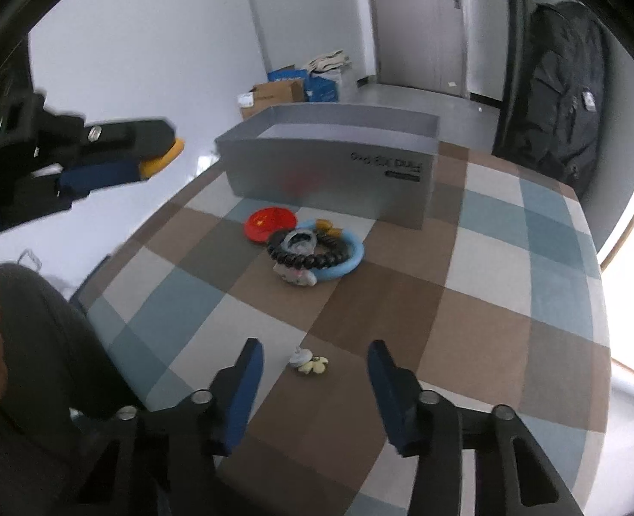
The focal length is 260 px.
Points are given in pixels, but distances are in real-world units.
[request] Give an estimate of the distance between the point at <191, 165> and the point at <497, 141>.
[reply] 124.6 centimeters.
[request] How far is the point at <250, 264> to the point at <505, 374>?
[reply] 17.7 centimeters.
[request] How far do you reckon the point at <121, 241> is from the point at <509, 296>?
[reply] 112.1 centimeters.
[request] depth from camera for the point at <121, 241>
[reply] 82.3 centimeters.
